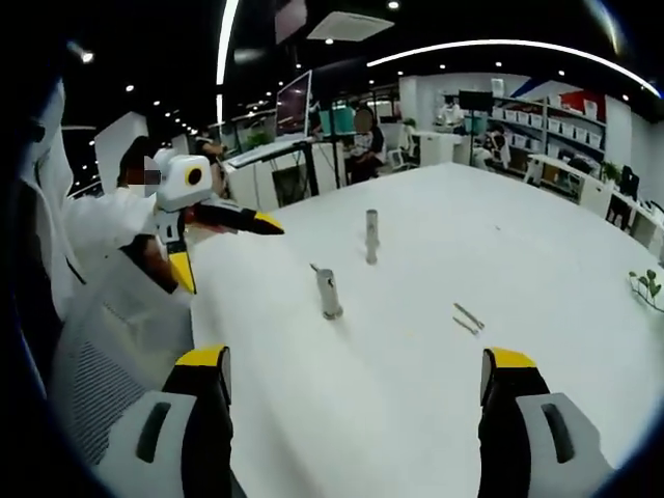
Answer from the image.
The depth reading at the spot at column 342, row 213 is 0.5m.
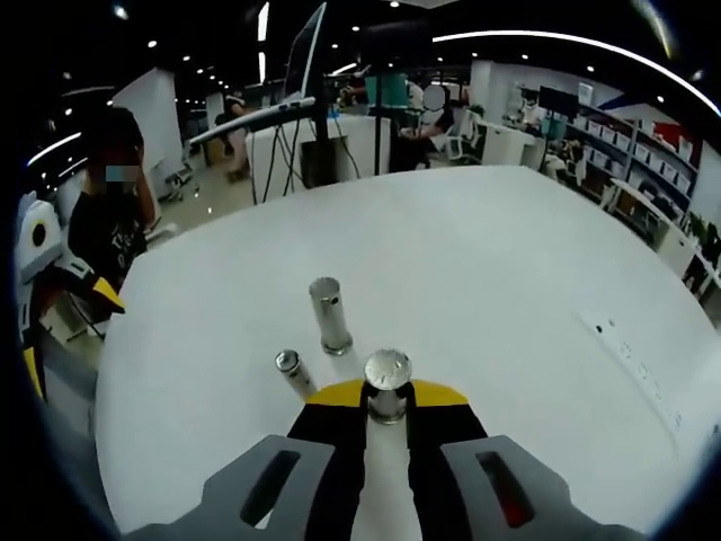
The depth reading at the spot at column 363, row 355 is 0.2m.
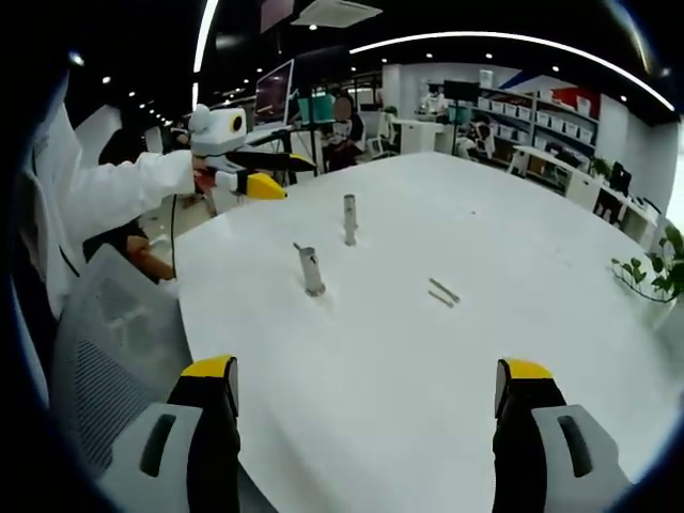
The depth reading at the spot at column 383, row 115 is 2.8m.
